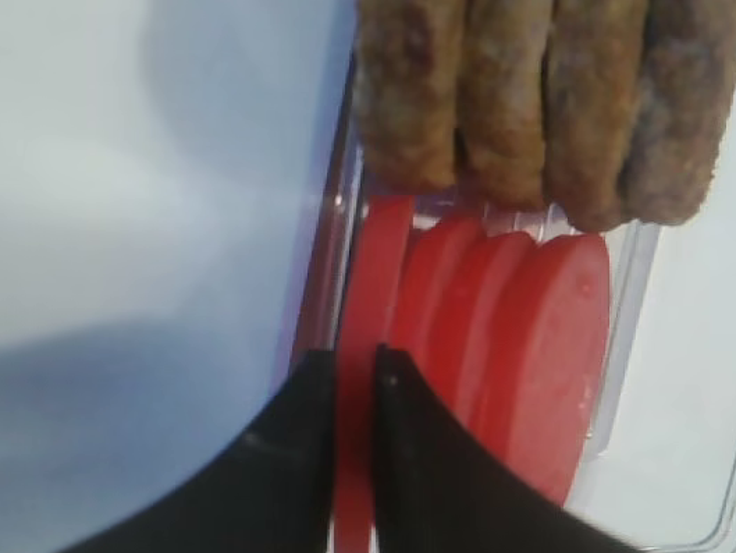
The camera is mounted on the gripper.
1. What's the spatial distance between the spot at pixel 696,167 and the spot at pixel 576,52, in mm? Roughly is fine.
39 millimeters
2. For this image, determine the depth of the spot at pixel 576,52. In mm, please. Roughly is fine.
127 millimeters
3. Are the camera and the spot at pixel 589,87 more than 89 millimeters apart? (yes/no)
yes
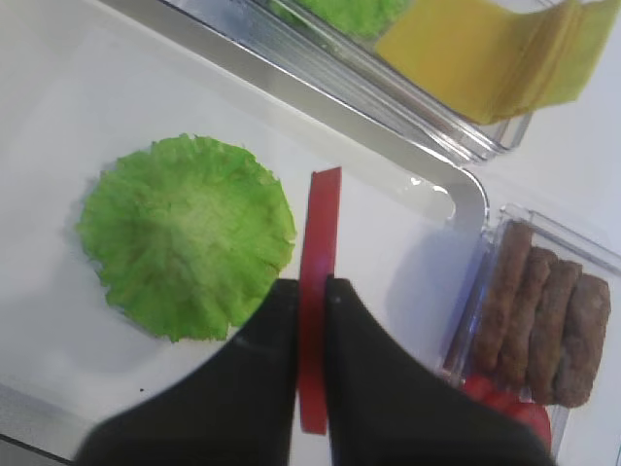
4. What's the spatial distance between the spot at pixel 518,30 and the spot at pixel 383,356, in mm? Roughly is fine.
309 millimeters
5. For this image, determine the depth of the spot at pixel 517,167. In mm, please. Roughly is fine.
370 millimeters
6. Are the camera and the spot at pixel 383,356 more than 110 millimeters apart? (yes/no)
no
